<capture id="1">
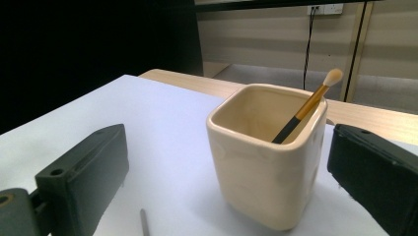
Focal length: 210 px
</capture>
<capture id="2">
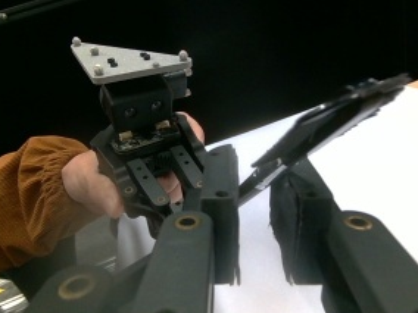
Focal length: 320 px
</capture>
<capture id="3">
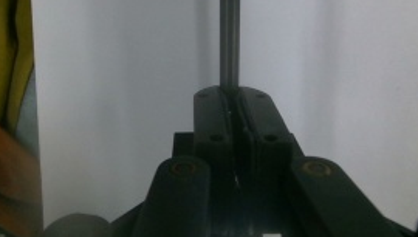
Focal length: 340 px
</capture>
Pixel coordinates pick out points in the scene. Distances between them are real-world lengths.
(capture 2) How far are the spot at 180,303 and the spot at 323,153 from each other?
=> 0.403 m
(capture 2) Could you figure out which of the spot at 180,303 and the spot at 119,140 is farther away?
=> the spot at 119,140
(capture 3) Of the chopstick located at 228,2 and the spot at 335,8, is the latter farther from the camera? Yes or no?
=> yes
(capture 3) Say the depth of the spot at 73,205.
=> 0.188 m
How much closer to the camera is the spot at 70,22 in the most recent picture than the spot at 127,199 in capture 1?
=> 0.095 m
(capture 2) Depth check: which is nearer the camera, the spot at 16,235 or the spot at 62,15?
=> the spot at 16,235
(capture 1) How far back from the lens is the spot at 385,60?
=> 1.098 m
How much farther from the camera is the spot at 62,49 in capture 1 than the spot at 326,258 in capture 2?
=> 0.738 m
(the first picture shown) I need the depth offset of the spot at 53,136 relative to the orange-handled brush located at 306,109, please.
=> 0.238 m
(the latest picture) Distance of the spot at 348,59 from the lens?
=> 0.154 m
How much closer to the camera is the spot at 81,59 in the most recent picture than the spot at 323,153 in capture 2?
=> 0.251 m
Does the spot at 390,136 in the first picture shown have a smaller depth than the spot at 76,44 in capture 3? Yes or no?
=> no
